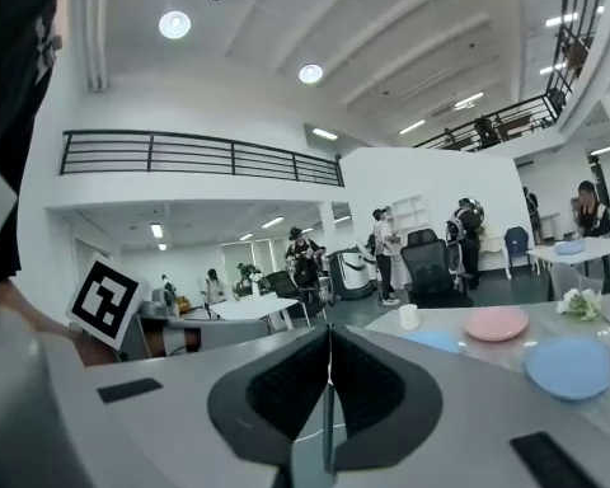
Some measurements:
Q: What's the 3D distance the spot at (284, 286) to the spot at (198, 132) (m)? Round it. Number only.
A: 3.4
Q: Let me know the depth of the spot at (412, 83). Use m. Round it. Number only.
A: 4.5
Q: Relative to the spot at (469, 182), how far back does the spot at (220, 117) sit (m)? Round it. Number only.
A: 0.8
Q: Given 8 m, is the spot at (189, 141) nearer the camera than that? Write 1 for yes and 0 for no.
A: 1
